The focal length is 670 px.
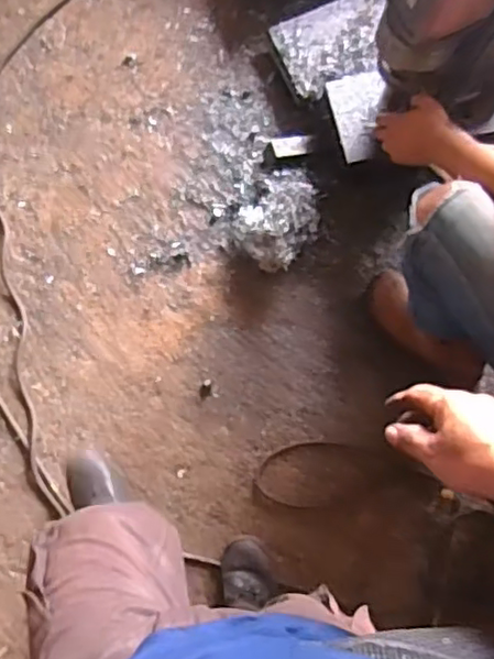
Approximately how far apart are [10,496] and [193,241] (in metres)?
0.666

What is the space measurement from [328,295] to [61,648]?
101.5 cm

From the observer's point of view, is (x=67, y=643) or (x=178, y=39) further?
(x=178, y=39)

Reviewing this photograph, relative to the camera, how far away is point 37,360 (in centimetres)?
138.4

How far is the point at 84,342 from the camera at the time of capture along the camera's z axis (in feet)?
4.586

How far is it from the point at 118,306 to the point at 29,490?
1.410 ft

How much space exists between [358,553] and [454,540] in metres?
0.186

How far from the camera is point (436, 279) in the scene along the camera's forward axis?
107.3 centimetres

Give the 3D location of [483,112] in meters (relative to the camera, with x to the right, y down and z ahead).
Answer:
(0.467, -0.434, 1.441)

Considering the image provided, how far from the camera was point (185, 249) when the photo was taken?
145.3 centimetres

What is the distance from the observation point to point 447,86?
50.30 inches

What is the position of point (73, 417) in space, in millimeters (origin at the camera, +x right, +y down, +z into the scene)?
(-371, 188, 1371)

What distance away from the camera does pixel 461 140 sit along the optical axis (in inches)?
41.90

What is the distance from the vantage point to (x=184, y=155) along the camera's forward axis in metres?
1.485

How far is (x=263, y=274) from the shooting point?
1.449 metres

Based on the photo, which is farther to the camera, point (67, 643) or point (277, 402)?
point (277, 402)

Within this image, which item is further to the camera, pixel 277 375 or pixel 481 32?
pixel 277 375

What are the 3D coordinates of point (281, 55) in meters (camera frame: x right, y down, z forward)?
(0.064, -0.583, 1.479)

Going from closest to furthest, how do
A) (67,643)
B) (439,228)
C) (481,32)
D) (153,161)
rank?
(67,643) < (439,228) < (481,32) < (153,161)

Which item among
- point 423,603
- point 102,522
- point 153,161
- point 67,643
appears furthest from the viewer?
point 153,161

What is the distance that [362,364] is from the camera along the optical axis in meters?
1.453

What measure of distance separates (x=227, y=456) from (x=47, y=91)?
90.6 centimetres

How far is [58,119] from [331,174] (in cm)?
61.9
